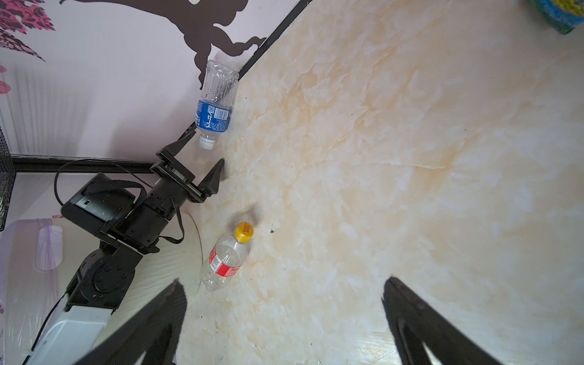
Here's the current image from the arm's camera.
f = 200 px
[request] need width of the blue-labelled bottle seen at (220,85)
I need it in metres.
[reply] 0.062
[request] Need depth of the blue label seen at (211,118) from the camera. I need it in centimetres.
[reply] 39.4
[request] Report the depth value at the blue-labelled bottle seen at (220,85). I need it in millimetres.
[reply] 426
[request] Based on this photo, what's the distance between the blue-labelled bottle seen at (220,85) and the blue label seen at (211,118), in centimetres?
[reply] 7.9
